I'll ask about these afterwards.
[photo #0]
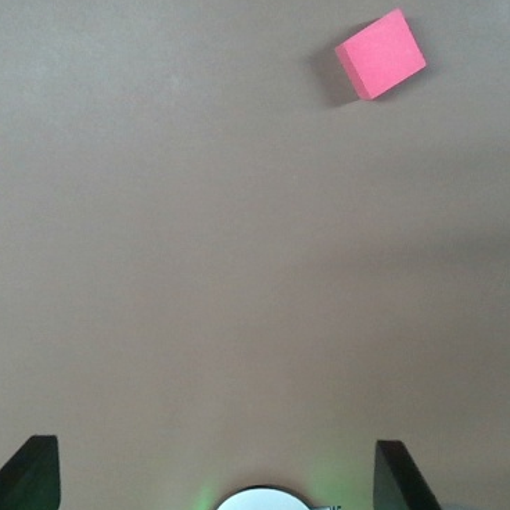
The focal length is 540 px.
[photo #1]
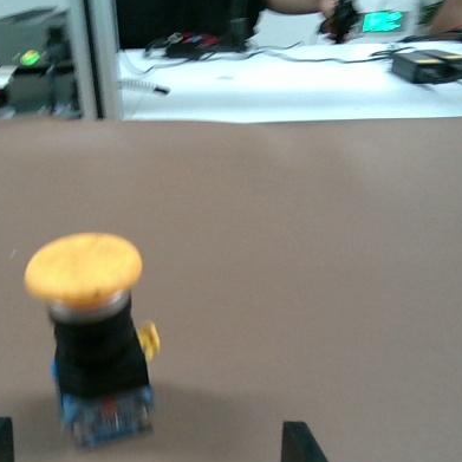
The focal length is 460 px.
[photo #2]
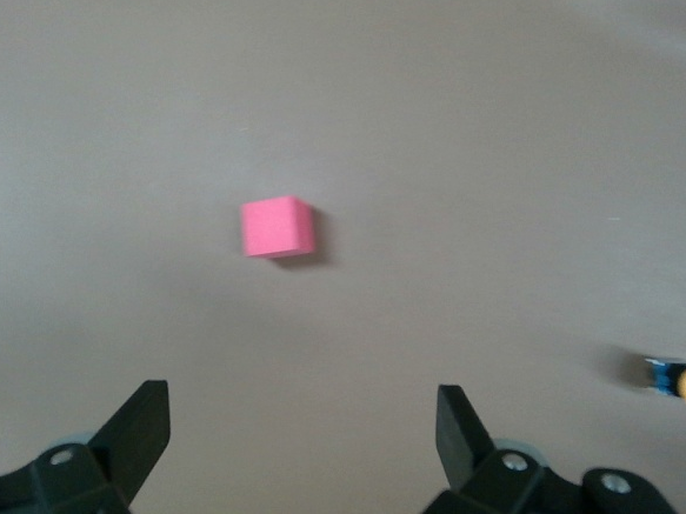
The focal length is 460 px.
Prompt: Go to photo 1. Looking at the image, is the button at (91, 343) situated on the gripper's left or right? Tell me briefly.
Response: Looks like left.

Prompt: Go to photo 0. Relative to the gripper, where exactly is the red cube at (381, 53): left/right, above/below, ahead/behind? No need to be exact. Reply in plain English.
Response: Estimate: 132 mm to the right, 233 mm up and 360 mm forward.

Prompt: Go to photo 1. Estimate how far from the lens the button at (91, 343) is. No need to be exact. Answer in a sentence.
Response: The camera is 159 mm from the button at (91, 343).

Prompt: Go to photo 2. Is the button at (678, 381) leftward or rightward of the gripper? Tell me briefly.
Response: Should be right.

